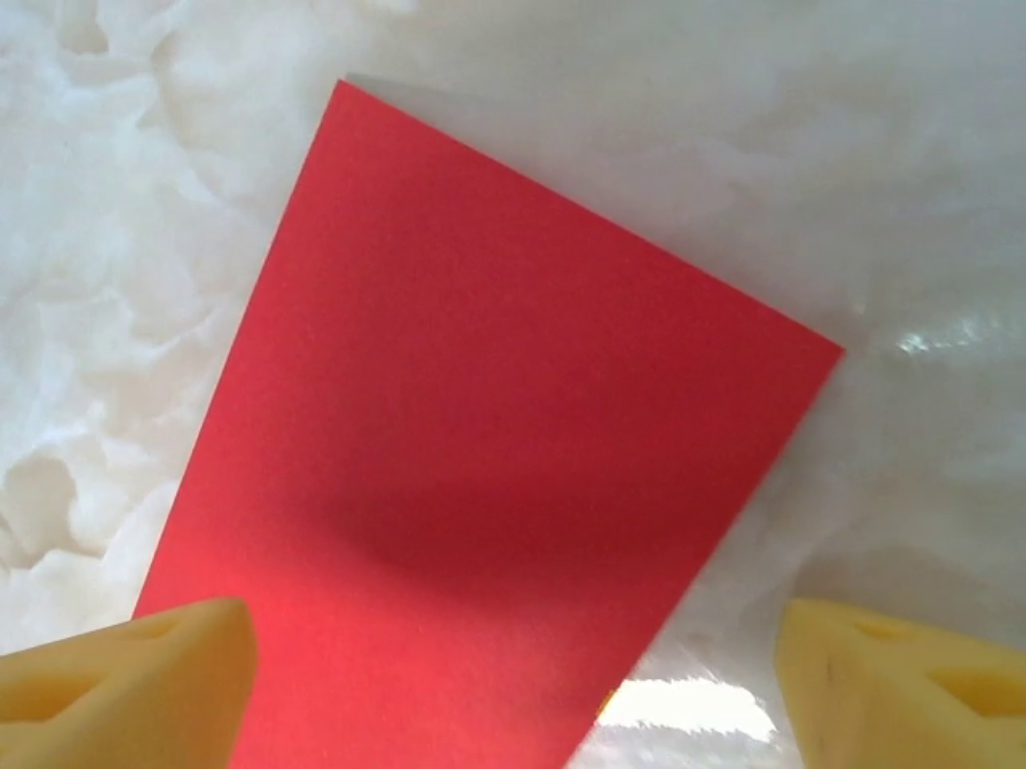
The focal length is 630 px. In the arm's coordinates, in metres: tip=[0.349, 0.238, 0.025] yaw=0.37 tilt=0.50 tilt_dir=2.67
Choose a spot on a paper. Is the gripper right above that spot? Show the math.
Paper: at (481, 449)
Where the gripper would land: (546, 591)
Gap right in the picture ≈ -0.011 m
Gap up in the picture ≈ 0.025 m
Picture right, in the arm's axes = (cos(yaw), sin(yaw)) = (cos(0.37), sin(0.37)) = (0.932, 0.362)
Picture up, in the arm's axes = (-sin(yaw), cos(yaw)) = (-0.362, 0.932)
Move = gap right * picture right + gap up * picture up = -0.011 * (0.932, 0.362) + 0.025 * (-0.362, 0.932) = (-0.019, 0.019) m
Target = tip + move = (0.349, 0.238) + (-0.019, 0.019) = (0.330, 0.257) m
Length of the move = sqrt((-0.019)^2 + 0.019^2) = 0.027 m
Lined up (within 0.02 m)? 0.027 >= 0.02, so no
